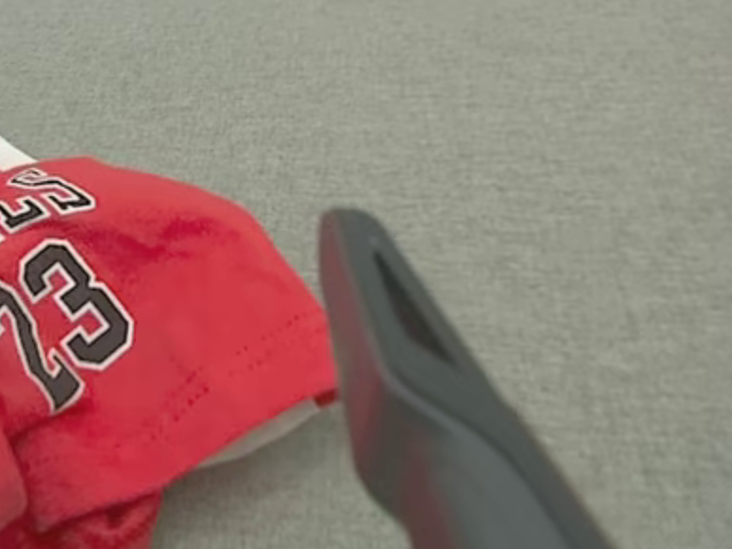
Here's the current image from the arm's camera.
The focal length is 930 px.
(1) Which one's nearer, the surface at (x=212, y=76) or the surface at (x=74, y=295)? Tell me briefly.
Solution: Should be the surface at (x=74, y=295).
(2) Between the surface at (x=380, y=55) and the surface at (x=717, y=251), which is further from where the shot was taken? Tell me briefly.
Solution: Looks like the surface at (x=380, y=55).
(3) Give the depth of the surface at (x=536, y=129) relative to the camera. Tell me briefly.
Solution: Close to 298 millimeters.
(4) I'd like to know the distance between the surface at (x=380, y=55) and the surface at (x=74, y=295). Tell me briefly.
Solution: Roughly 173 millimeters.
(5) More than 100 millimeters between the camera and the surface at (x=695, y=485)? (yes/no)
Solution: Yes.
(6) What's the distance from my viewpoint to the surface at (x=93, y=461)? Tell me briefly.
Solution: Close to 182 millimeters.
